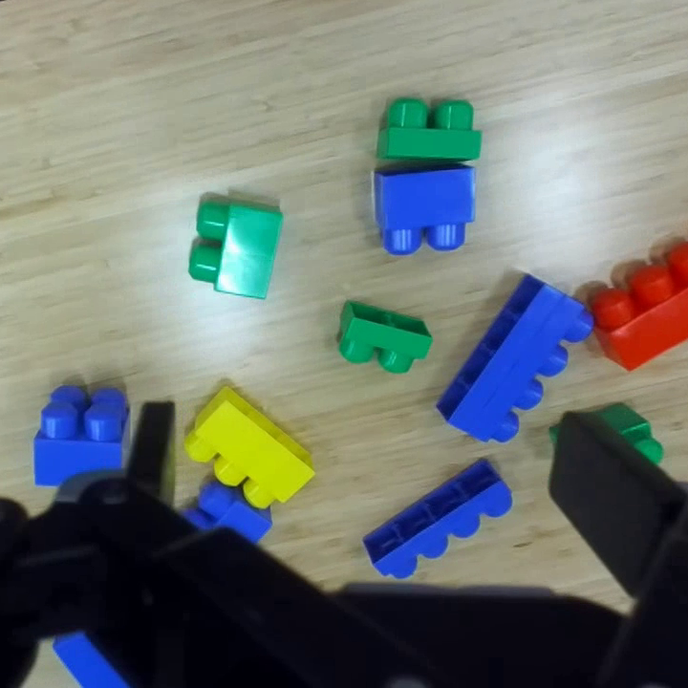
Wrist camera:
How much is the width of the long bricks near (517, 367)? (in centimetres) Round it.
5
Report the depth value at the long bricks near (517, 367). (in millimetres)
530
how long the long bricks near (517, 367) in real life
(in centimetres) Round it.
13
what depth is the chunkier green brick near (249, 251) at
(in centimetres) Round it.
49
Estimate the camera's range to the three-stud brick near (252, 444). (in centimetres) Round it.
54
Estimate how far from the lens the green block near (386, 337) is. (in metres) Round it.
0.51
